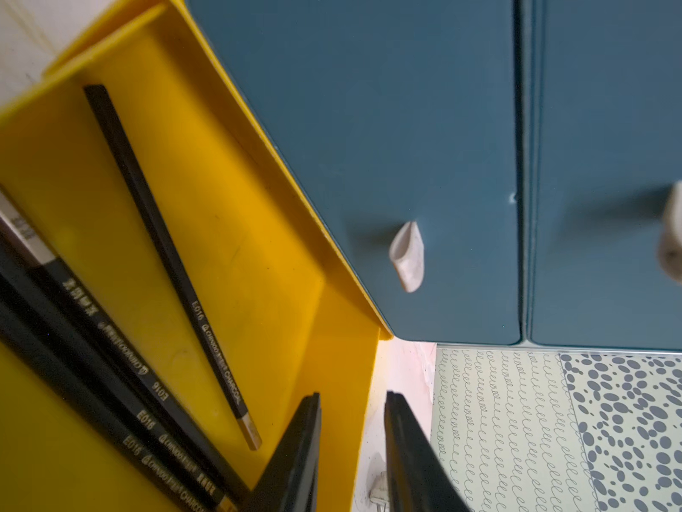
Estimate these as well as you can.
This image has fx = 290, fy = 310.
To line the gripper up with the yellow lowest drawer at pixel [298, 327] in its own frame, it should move 4 cm to the left and 5 cm down.
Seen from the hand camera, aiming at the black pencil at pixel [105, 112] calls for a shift up.
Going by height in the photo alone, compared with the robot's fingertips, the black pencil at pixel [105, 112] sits higher.
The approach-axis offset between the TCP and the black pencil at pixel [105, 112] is 5 cm.
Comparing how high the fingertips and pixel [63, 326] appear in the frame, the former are lower.
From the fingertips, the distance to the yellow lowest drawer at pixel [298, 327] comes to 12 cm.
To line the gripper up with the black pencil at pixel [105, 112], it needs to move 9 cm to the left.
